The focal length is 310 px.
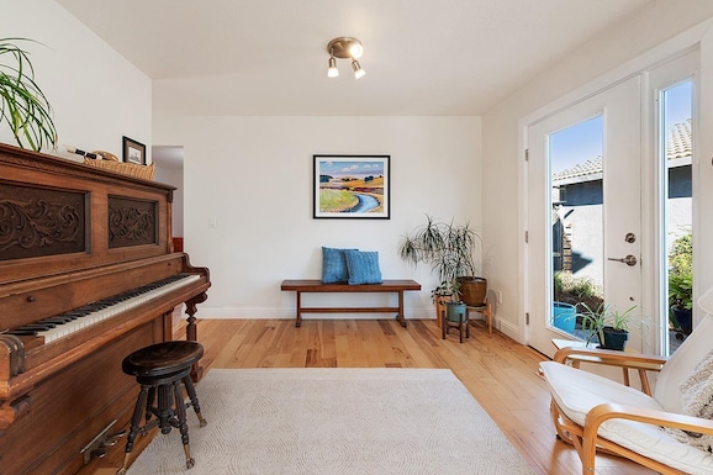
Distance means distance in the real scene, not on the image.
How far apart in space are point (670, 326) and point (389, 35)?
2.45 meters

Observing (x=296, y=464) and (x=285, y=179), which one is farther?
(x=285, y=179)

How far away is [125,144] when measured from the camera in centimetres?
228

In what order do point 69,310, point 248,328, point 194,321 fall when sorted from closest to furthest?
point 69,310 → point 194,321 → point 248,328

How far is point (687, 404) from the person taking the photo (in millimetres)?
1232

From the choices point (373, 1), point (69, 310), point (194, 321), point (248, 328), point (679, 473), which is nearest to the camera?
point (679, 473)

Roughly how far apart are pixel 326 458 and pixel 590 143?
264 centimetres

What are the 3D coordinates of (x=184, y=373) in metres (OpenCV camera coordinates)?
(-0.82, 0.65, 1.46)

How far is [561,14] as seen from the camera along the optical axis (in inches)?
73.7

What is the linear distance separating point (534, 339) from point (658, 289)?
123cm

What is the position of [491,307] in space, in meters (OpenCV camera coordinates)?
(1.50, 0.78, 3.46)

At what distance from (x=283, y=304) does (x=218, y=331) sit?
2.45ft

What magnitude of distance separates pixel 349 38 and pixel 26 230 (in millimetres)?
2019

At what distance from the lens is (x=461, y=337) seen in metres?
3.01

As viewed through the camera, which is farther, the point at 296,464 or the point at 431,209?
the point at 431,209

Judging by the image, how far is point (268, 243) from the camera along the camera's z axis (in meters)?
3.65

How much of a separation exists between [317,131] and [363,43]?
61.6 inches

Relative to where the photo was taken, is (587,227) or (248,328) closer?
(587,227)

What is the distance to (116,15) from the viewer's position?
1.82 meters

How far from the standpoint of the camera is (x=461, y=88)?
2903 mm

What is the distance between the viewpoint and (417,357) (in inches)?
105

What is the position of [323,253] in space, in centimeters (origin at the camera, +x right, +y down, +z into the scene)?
(-39, 18, 355)

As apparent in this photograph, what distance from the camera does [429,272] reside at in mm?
3744
